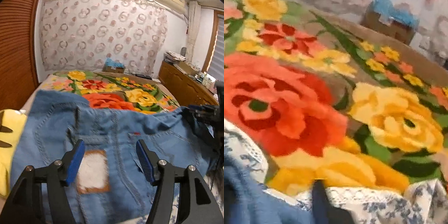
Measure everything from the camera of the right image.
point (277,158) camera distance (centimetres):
52
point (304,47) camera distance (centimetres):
88
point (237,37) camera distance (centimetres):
81
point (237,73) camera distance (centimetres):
67
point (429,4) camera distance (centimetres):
154
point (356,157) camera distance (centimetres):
59
